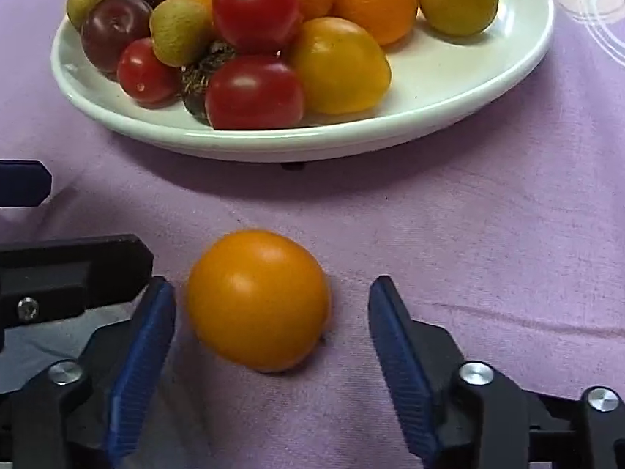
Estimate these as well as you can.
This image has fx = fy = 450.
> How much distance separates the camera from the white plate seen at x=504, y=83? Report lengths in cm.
The white plate seen at x=504, y=83 lies at roughly 13.1 centimeters from the camera.
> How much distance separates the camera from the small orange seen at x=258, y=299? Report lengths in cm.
The small orange seen at x=258, y=299 lies at roughly 10.3 centimeters from the camera.
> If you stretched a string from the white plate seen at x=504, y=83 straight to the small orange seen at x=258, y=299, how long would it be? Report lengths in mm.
The distance of the white plate seen at x=504, y=83 from the small orange seen at x=258, y=299 is about 102 millimeters.
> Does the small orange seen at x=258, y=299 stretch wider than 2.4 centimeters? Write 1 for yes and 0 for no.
1
